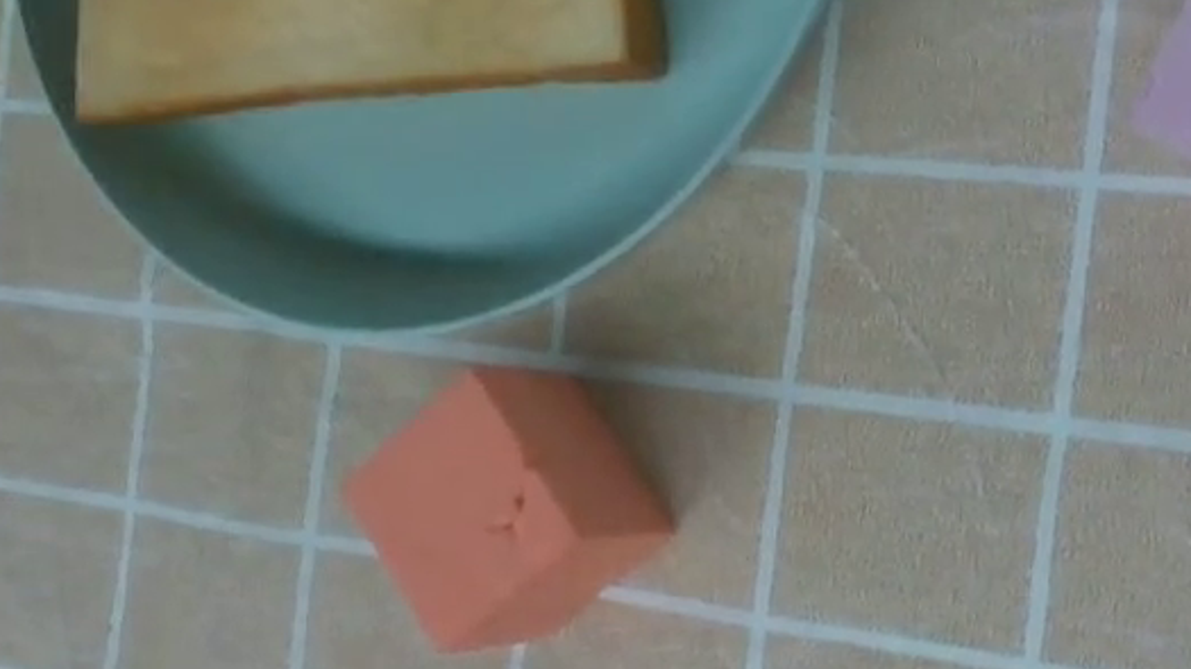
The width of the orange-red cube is 48 millimetres.
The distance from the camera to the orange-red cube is 350 millimetres.
